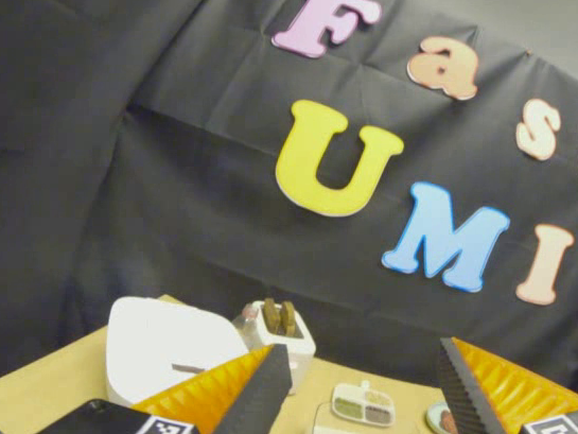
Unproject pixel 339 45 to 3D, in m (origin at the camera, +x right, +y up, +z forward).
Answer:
(0.142, 0.649, 0.986)

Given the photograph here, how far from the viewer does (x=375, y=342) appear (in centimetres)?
91.0

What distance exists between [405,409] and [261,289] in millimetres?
566

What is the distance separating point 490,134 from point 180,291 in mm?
1123

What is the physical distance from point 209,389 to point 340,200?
0.874 meters

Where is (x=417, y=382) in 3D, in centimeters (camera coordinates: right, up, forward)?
(35.8, -58.8, 87.0)

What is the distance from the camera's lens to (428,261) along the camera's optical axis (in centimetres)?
90.4

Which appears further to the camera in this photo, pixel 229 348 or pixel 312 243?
pixel 312 243

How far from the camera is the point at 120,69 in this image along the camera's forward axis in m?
0.882

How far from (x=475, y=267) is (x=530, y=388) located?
914mm

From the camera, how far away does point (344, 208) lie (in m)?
0.951

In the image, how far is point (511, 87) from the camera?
2.900 ft

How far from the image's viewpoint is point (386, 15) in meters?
0.977

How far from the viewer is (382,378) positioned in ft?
2.943

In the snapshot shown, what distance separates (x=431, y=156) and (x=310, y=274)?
1.746 feet

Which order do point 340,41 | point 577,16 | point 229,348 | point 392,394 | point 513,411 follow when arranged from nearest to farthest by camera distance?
1. point 513,411
2. point 229,348
3. point 392,394
4. point 340,41
5. point 577,16

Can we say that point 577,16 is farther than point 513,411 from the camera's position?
Yes

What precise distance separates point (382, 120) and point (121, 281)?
40.60 inches

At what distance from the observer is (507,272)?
829 mm

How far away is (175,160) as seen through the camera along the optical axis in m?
1.015

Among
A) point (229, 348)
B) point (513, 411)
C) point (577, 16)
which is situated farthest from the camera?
point (577, 16)

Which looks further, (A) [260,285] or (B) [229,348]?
(A) [260,285]

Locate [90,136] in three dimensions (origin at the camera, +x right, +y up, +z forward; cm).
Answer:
(-64.0, 26.3, 90.4)
